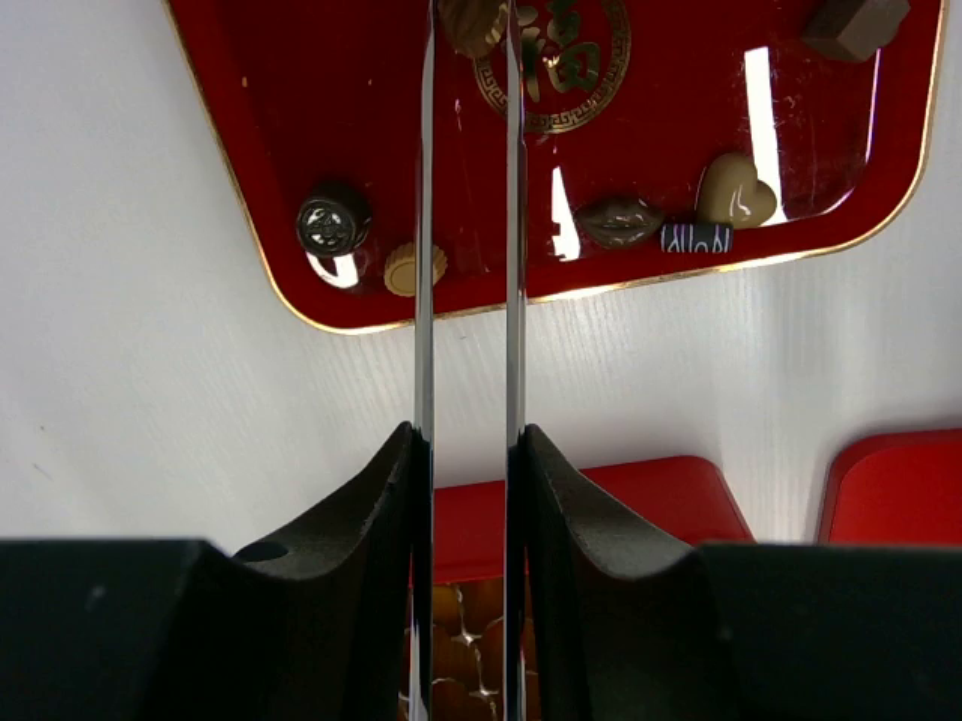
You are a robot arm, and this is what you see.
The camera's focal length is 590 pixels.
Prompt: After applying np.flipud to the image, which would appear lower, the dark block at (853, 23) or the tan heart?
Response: The dark block

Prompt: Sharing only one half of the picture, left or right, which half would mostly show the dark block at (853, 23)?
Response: Right

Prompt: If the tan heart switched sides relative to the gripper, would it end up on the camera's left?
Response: Yes

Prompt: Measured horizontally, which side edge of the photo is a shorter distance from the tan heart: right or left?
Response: Right

